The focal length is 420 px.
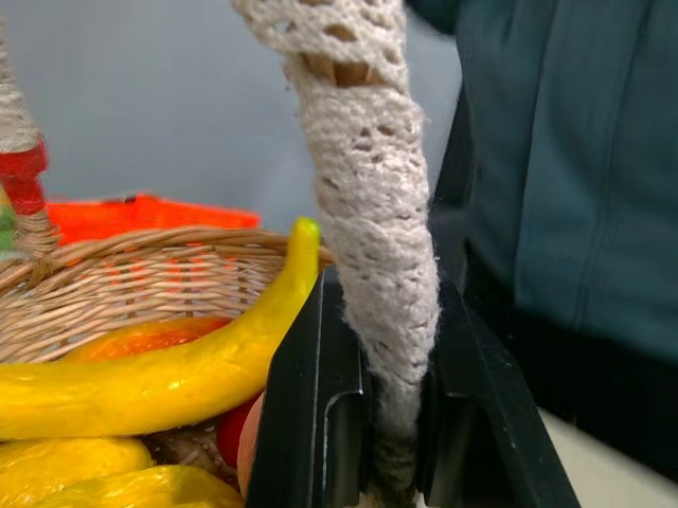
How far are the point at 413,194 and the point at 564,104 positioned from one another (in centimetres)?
28.1

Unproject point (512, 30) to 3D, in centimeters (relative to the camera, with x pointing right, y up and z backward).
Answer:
(12.9, 16.1, -30.0)

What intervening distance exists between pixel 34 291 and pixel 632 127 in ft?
1.166

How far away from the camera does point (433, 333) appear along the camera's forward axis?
0.062m

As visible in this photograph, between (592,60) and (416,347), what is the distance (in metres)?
0.282

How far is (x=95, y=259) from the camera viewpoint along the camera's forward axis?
0.786 ft

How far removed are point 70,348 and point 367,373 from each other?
228mm

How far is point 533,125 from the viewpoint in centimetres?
30.6

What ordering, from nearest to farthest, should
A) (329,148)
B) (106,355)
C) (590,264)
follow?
(329,148)
(106,355)
(590,264)

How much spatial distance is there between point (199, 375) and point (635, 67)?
293mm

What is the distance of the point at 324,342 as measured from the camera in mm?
62

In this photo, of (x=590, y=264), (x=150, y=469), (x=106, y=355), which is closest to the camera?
(x=150, y=469)

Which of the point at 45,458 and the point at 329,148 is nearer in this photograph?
the point at 329,148

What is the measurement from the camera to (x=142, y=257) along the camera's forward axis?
254 millimetres

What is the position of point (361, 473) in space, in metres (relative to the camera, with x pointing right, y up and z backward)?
(0.004, -0.033, -0.062)

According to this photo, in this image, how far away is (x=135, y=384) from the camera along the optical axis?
0.186 metres

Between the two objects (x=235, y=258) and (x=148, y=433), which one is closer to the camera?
(x=148, y=433)

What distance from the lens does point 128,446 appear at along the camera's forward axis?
0.610 ft

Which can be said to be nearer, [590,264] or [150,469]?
[150,469]

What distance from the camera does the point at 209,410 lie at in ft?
0.636

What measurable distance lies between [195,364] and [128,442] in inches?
1.78

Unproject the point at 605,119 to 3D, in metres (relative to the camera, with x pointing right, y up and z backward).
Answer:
(0.170, 0.084, -0.261)

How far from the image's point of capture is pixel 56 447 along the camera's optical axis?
178mm
